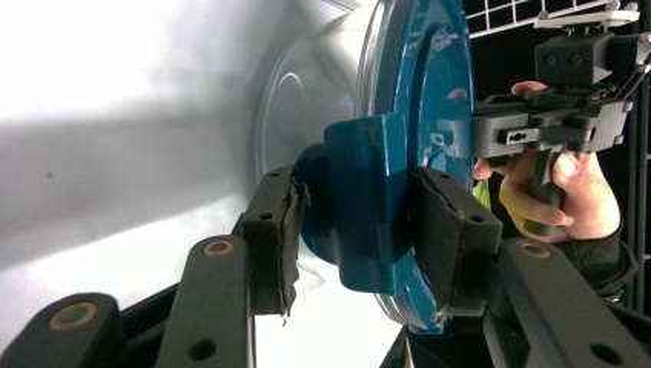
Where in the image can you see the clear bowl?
[307,108]

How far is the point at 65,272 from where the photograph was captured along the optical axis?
84 millimetres

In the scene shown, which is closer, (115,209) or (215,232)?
(115,209)

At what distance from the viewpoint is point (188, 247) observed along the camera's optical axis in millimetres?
114

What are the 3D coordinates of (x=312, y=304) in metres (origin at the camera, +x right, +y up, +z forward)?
(-0.006, -0.064, 0.175)

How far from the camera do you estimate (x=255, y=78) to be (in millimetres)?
144

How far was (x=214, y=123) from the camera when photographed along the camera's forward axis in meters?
0.12

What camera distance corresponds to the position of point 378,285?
96 millimetres

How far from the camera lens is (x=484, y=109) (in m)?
0.22

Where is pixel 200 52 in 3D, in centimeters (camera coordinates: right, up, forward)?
(-4.5, 4.8, 12.0)

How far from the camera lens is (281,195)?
86mm

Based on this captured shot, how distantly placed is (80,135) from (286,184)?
0.183 ft

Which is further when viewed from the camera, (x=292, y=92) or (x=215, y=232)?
(x=292, y=92)

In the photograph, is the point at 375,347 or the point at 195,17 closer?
the point at 195,17

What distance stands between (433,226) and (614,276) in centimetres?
33.4

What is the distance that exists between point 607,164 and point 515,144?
103.7 cm

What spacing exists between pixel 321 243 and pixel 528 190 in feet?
0.79

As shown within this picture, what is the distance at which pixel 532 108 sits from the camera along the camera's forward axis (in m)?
0.23
